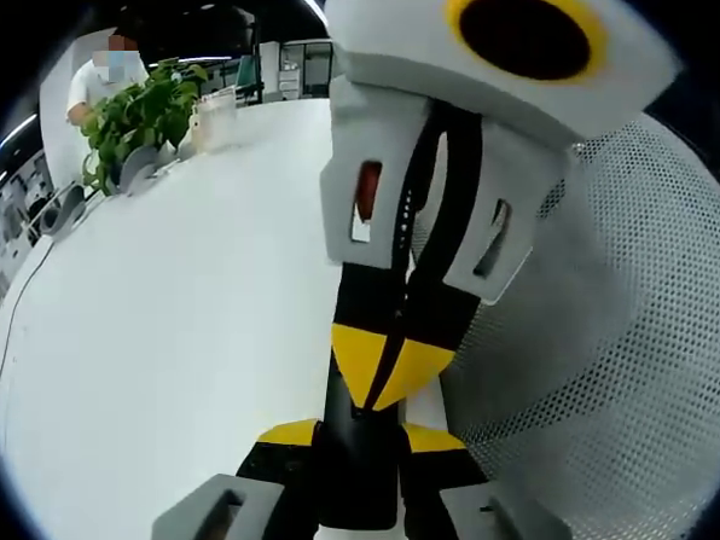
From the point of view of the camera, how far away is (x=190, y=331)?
5.97 inches

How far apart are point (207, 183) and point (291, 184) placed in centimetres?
15.2

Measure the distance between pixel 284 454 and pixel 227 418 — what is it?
7.2 cm

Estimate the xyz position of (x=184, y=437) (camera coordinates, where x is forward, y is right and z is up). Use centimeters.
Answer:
(9.8, -10.5, -9.4)

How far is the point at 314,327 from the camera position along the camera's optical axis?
6.38 inches

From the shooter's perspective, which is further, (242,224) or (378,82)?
(242,224)

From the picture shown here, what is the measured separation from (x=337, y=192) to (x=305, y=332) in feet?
0.348

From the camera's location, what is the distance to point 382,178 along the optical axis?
7.6 cm

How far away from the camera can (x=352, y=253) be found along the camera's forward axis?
3.41 inches

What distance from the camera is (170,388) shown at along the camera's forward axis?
119 mm

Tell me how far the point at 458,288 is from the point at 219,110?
54.5 centimetres

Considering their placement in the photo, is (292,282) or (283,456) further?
(292,282)

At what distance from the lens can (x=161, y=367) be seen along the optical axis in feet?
0.420

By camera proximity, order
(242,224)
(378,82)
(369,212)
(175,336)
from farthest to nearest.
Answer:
(242,224) > (175,336) > (369,212) > (378,82)

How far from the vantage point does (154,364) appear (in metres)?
0.128

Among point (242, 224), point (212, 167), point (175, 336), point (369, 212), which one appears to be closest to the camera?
point (369, 212)

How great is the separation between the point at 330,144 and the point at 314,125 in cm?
21.6

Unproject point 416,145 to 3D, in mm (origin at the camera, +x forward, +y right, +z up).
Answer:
(71, 17, 39)

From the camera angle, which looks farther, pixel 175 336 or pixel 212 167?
pixel 212 167

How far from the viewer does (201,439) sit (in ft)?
0.329

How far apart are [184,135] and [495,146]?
2.212 ft

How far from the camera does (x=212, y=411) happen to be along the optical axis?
0.374 ft

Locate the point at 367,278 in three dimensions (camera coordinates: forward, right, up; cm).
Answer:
(8.9, 0.3, -0.3)
